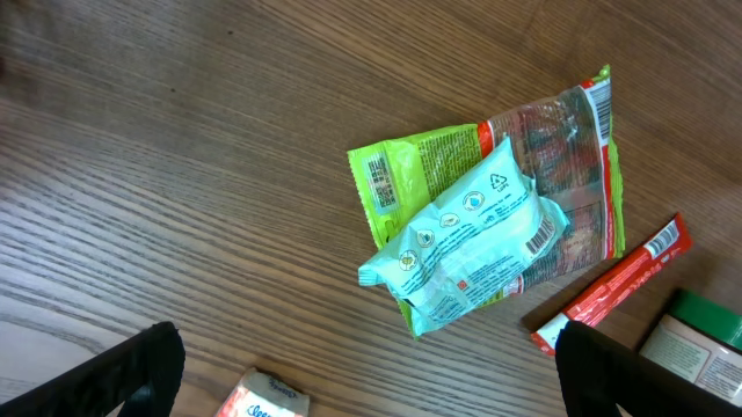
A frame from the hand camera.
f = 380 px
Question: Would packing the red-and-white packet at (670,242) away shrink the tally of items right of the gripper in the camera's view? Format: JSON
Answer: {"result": "yes"}

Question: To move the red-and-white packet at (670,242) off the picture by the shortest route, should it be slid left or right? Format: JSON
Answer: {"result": "right"}

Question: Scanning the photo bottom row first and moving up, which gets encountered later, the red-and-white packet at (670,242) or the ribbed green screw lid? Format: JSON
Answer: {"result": "the red-and-white packet"}

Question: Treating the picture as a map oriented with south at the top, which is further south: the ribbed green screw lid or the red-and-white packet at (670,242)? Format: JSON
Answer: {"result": "the red-and-white packet"}

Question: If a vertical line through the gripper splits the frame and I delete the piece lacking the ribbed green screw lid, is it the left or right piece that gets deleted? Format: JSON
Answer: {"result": "left"}

